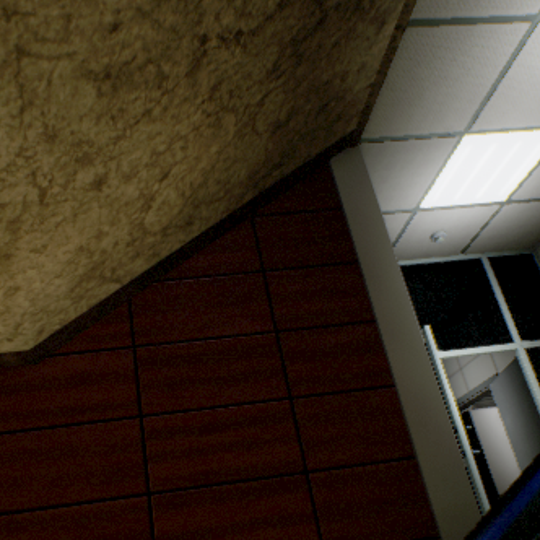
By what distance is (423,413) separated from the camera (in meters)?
3.50

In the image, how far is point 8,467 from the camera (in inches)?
113

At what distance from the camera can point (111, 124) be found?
8.00 ft

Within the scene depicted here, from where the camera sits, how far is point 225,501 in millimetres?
2985

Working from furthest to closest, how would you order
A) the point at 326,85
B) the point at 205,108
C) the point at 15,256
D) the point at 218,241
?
the point at 218,241, the point at 326,85, the point at 205,108, the point at 15,256

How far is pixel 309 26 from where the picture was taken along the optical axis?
3.13m

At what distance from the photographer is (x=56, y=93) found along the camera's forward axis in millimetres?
2106

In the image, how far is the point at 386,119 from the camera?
4684mm

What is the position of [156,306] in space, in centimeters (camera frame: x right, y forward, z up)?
(-81, 365, -27)

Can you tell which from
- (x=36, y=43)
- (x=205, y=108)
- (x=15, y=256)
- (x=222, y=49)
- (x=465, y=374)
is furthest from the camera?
(x=465, y=374)

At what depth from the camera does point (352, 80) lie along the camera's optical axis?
155 inches

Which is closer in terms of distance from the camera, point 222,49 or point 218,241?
point 222,49

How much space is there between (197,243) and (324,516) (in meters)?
2.07

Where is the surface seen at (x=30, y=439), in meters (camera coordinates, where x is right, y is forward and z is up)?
(-1.51, 2.99, -1.06)

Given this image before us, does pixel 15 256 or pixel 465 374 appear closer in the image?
pixel 15 256

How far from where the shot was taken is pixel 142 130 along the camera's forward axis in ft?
8.61

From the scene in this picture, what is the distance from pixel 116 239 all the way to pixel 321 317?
5.15ft

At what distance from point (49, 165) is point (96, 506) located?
1940 millimetres

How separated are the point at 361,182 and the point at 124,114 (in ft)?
8.15

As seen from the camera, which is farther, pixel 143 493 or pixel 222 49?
pixel 143 493

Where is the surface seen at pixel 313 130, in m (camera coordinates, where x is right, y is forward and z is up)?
(0.28, 4.02, 0.94)

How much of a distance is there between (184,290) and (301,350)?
3.10 ft

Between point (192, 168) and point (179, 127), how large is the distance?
363mm
